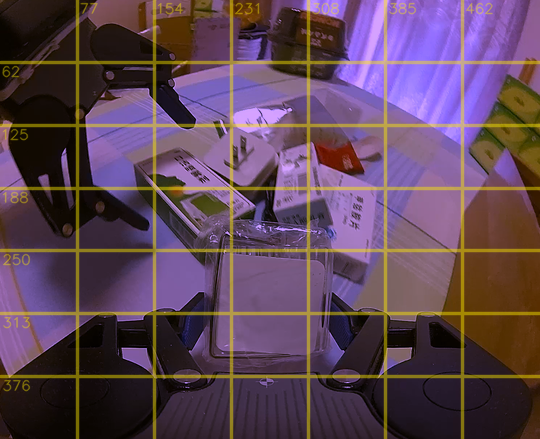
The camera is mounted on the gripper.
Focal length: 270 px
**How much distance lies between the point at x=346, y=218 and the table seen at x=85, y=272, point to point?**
That's roughly 22.7 centimeters.

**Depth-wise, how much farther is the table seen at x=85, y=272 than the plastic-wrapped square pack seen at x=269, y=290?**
My estimate is 6.4 centimeters.

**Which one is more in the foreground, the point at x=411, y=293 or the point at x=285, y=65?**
Going with the point at x=411, y=293.

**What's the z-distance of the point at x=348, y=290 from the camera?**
It's roughly 20.9 centimeters from the lens.

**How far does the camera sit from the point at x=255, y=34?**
That's 124.2 centimeters.

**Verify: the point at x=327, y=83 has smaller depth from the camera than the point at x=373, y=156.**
no

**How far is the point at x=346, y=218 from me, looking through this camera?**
Close to 23.6 centimeters.

